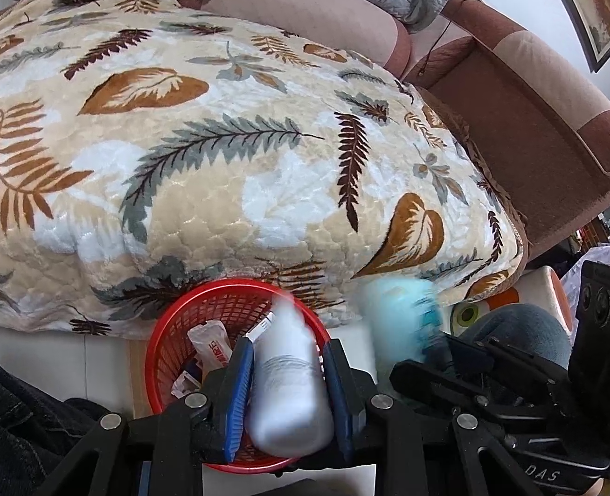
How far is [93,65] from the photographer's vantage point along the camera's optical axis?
0.773 ft

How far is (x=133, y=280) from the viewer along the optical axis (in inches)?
9.50

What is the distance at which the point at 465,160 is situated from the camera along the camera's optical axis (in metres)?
0.649

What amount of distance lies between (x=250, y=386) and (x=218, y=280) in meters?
0.212

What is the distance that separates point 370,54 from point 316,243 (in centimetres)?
84.7

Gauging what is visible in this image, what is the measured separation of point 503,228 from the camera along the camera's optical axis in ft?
1.767

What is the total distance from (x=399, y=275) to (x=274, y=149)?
247 mm

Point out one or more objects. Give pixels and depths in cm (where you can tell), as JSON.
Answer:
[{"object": "white plastic bottle", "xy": [288, 393], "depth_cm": 9.1}, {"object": "brown armrest", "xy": [549, 118]}, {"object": "leaf-print blanket", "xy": [210, 160], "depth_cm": 24.3}, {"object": "red mesh basket", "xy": [182, 323]}]

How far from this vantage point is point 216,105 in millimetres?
282

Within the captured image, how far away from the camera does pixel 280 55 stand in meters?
0.482

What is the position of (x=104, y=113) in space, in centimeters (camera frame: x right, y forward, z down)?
(-19.1, 20.6, -13.8)

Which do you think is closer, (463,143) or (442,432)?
(442,432)

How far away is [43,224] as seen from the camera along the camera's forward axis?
0.521 feet

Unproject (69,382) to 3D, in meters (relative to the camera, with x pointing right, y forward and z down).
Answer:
(-0.455, 0.366, 0.252)

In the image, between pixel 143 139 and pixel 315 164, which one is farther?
pixel 315 164

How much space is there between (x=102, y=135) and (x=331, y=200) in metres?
0.238

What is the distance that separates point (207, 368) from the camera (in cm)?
30.4

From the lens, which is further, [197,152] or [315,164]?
[315,164]
